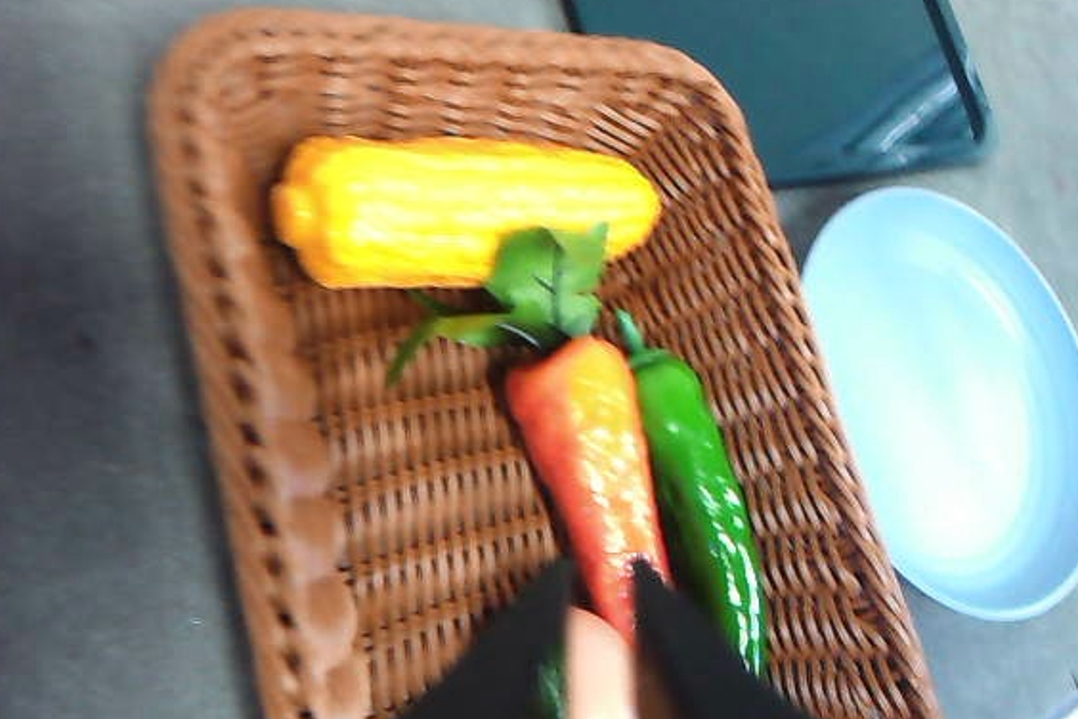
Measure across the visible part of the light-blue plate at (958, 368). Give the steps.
Physical span ≈ 20.8 cm
Opposite edges: (895, 188), (1040, 613)
Span in the image = √((1040 - 895)² + (613 - 188)²) = 449 px
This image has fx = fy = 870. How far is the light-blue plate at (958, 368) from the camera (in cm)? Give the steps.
Depth = focal length · physical span / span in the image = 870 · 20.8 / 449 = 40.3 cm
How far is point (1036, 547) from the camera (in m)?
0.429
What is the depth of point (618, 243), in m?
0.304
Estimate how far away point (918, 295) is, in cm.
44.4
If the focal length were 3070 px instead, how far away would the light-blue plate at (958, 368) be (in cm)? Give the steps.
Depth = focal length · physical span / span in the image = 3070 · 20.8 / 449 = 142.2 cm
